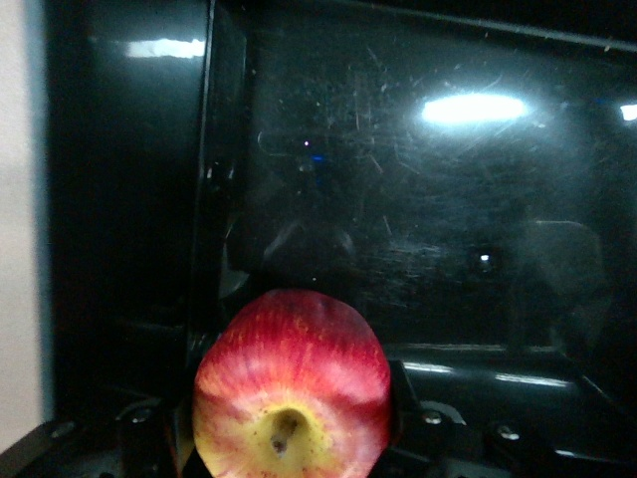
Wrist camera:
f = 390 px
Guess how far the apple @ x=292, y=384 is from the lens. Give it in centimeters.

11

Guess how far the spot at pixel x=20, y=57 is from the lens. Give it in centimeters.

18

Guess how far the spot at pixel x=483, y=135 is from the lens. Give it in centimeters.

18

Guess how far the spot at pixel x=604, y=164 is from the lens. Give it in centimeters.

19

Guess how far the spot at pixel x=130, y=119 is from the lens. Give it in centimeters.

13

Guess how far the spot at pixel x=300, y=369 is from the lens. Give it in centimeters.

12

